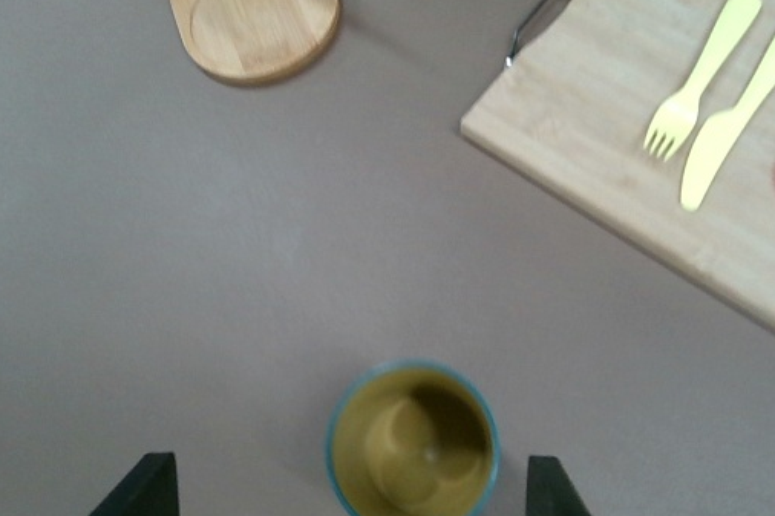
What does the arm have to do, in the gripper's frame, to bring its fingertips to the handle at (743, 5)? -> Right by 26.5 cm, up by 22.6 cm, forward by 28.0 cm.
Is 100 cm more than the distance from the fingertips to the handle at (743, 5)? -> Yep.
